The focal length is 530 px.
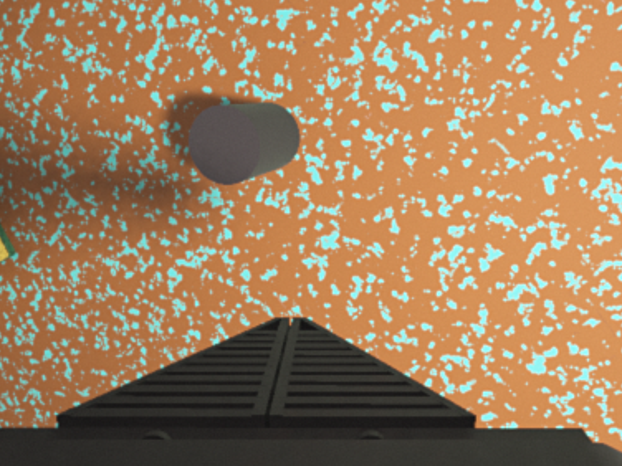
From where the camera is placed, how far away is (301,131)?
0.332 m

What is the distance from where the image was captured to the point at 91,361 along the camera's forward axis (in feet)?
1.458

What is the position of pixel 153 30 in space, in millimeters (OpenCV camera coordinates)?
(-104, -134, 350)

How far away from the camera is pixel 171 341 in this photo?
0.411 meters

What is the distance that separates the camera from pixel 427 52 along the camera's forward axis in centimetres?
29.5

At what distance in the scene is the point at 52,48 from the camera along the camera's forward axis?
38.0cm

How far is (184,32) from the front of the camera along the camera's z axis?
34.2 centimetres

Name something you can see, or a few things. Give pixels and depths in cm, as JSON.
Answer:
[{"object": "cylinder", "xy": [242, 141], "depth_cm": 28.2}]

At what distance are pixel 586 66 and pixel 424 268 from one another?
0.473 ft

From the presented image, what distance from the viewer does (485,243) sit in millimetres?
311

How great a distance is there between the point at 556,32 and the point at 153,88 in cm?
25.3

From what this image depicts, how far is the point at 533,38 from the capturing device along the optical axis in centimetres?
27.5

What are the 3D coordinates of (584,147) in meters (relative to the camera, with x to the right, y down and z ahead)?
(0.149, -0.046, 0.280)
